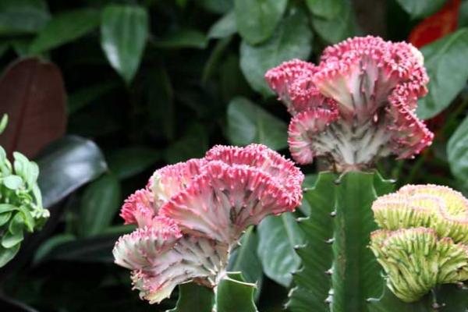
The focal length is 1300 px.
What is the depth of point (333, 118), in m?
0.783
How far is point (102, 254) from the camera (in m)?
1.332
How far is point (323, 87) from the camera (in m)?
0.772
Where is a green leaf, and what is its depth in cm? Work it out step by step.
Location: (276, 50)
Opposite edges: (246, 78), (307, 21)
Size in the image = sqrt((307 - 246)^2 + (78 - 21)^2) = 83 px
Actual size ≈ 8.7 cm
Depth = focal length * actual size / size in the image = 1300 * 8.7 / 83 = 136.3 cm
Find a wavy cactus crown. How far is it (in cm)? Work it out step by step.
Location: (202, 214)
Opposite edges: (127, 267), (283, 158)
Size in the image = sqrt((283 - 127)^2 + (267 - 158)^2) = 190 px
Actual size ≈ 10.3 cm
Depth = focal length * actual size / size in the image = 1300 * 10.3 / 190 = 70.5 cm
